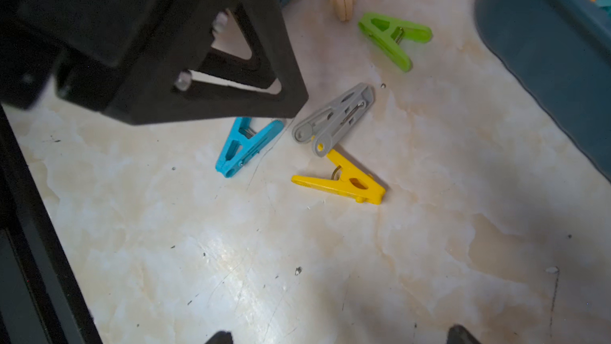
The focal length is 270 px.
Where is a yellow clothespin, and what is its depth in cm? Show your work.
Position in the image: (356, 184)
Edges: (335, 194), (346, 159)
Apparent size = √((346 − 335)² + (194 − 159)²) = 37 px
Real size ≈ 2.1 cm
Distance = focal length × real size / apparent size = 270 × 2.1 / 37 = 15.3 cm
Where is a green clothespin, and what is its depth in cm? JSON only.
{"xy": [385, 29], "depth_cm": 18.8}
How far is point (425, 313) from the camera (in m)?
0.15
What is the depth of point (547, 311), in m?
0.15
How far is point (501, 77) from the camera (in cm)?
17.9
